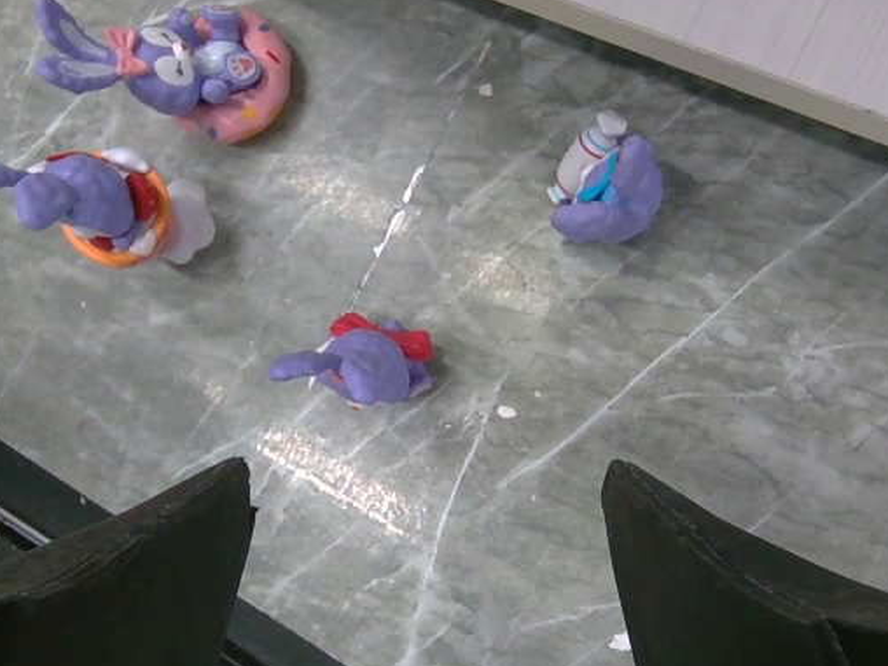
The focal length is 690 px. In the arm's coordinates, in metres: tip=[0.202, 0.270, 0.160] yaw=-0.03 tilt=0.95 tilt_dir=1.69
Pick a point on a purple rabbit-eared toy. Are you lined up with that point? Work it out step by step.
Purple rabbit-eared toy: pixel (175, 69)
Going straight down, the gripper lands at: (512, 457)
Gap right in the image ≈ -0.133 m
Gap up in the image ≈ 0.162 m
Image right, in the arm's axes = (cos(yaw), sin(yaw)) = (cos(-0.03), sin(-0.03)) = (1.000, -0.030)
Image up, in the arm's axes = (-sin(yaw), cos(yaw)) = (0.030, 1.000)
Move = gap right × image right + gap up × image up = -0.133 × (1.000, -0.030) + 0.162 × (0.030, 1.000) = (-0.128, 0.166) m
Target = tip + move = (0.202, 0.270) + (-0.128, 0.166) = (0.074, 0.436) m
Length of the move = √((-0.128)² + 0.166²) = 0.210 m
Lined up (within 0.02 m)? 0.210 ≥ 0.02, so no
